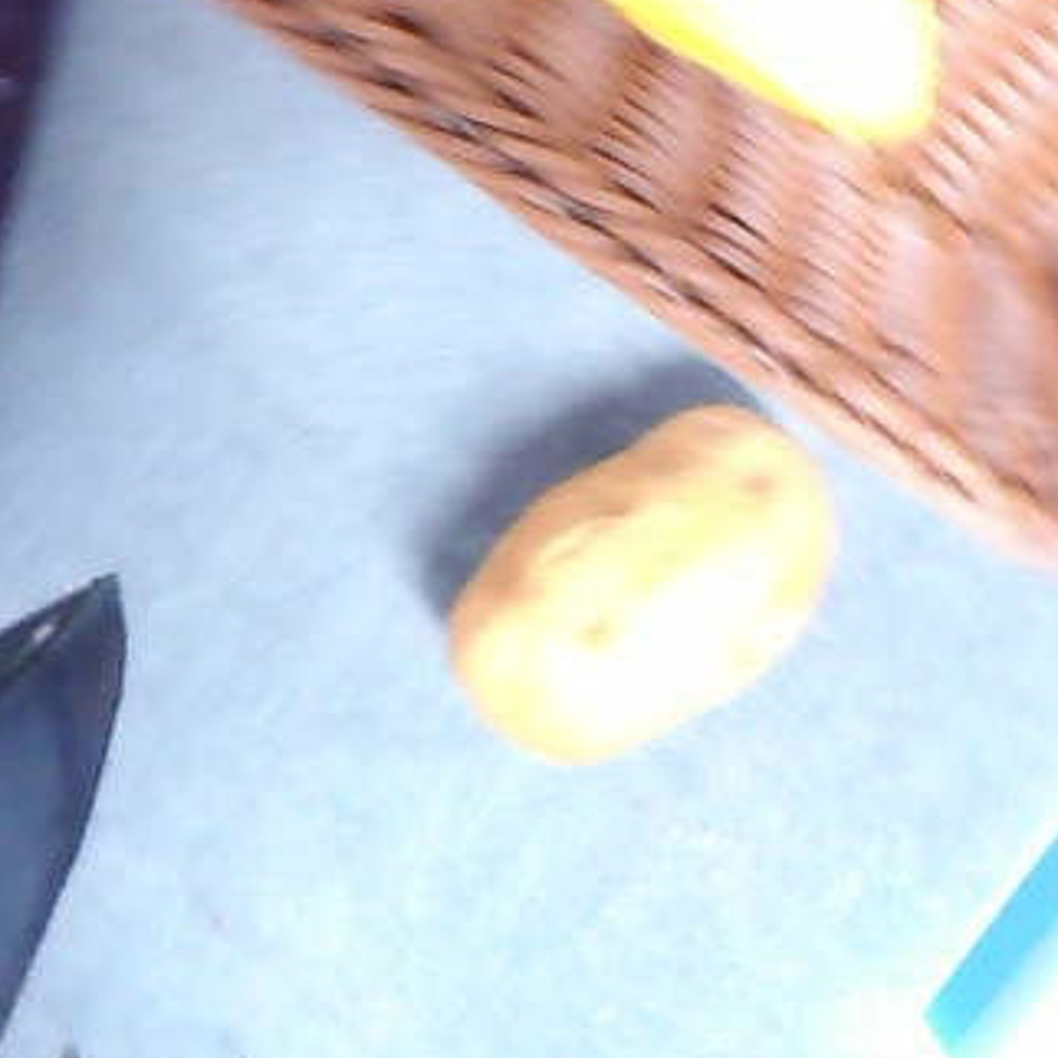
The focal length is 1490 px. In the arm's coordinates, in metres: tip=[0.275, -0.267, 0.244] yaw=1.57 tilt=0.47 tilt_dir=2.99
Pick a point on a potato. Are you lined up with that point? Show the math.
Potato: pixel (652, 583)
Spot straight below the gripper: (556, 533)
Error right in the image ~ 0.021 m
Error up in the image ~ -0.011 m
Image right, in the arm's axes = (cos(yaw), sin(yaw)) = (cos(1.57), sin(1.57)) = (0.001, 1.000)
Image up, in the arm's axes = (-sin(yaw), cos(yaw)) = (-1.000, 0.001)
Move = error right * image right + error up * image up = 0.021 * (0.001, 1.000) + (-0.011) * (-1.000, 0.001) = (0.011, 0.021) m
Goal = tip + move = (0.275, -0.267) + (0.011, 0.021) = (0.286, -0.246) m
Length of the move = sqrt(0.011**2 + 0.021**2) = 0.024 m
Lined up (within 0.02 m)? 0.024 >= 0.02, so no
